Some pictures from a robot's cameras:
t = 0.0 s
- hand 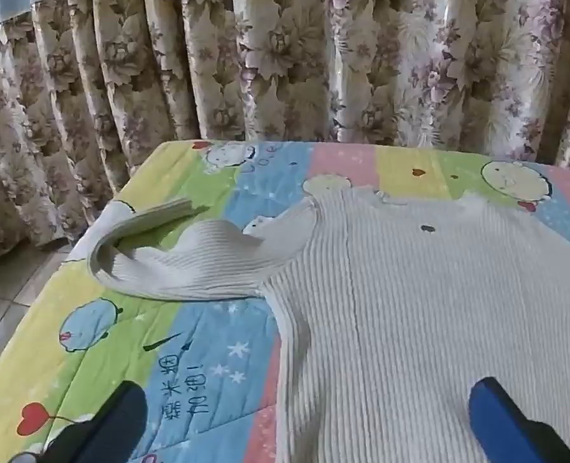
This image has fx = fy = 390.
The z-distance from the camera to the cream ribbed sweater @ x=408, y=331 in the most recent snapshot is 37.1 cm.
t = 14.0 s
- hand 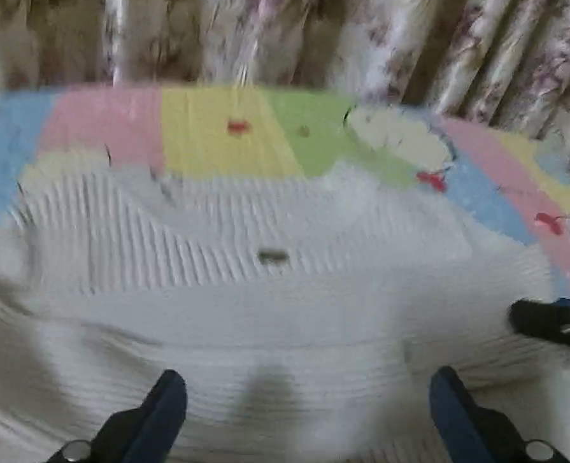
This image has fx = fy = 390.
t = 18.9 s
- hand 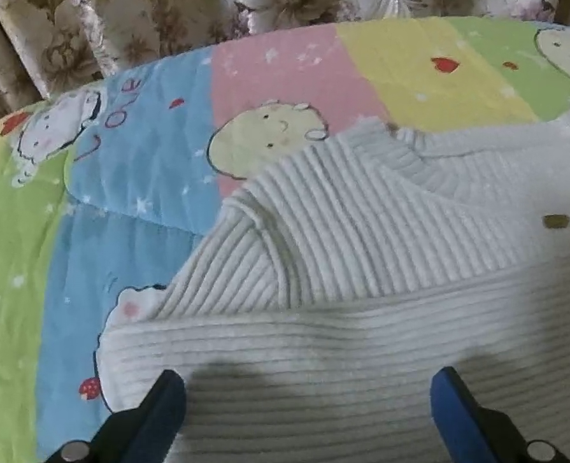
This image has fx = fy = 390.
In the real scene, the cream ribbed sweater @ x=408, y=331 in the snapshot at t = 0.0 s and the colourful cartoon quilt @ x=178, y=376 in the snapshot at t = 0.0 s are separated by 23.2 cm, point to point.
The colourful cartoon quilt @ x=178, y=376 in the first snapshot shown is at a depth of 35.4 cm.
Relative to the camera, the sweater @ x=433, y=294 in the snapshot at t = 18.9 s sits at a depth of 16.0 cm.
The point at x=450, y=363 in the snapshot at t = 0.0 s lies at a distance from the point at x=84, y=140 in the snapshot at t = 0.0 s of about 111.4 cm.
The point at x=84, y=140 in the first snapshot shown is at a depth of 104.4 cm.
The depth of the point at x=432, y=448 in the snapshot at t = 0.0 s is 26.3 cm.
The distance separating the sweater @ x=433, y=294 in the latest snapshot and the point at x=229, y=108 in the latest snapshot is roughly 19.3 cm.
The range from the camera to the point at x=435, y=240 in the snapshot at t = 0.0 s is 48.5 cm.
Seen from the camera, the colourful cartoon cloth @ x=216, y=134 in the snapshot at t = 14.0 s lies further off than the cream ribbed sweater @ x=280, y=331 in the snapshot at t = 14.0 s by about 14.5 cm.
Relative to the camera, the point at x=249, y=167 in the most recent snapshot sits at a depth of 23.4 cm.
